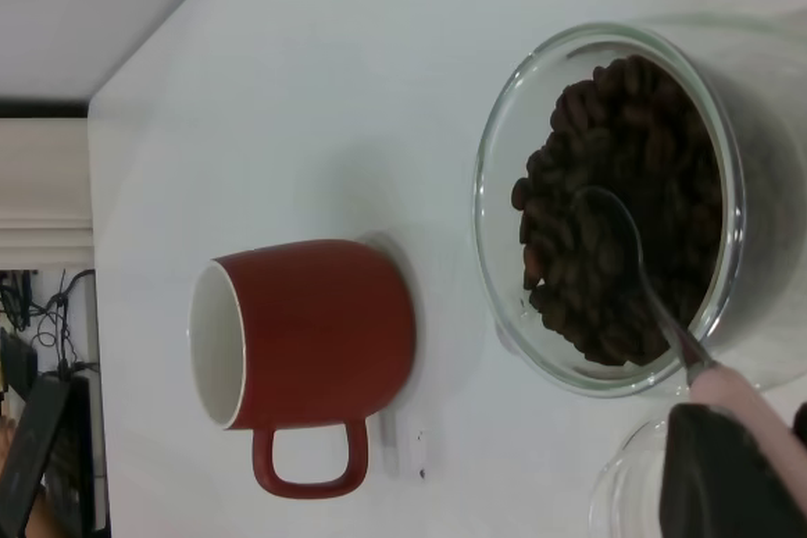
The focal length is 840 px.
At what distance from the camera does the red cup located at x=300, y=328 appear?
36.6 cm
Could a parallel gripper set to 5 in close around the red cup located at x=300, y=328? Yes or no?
yes
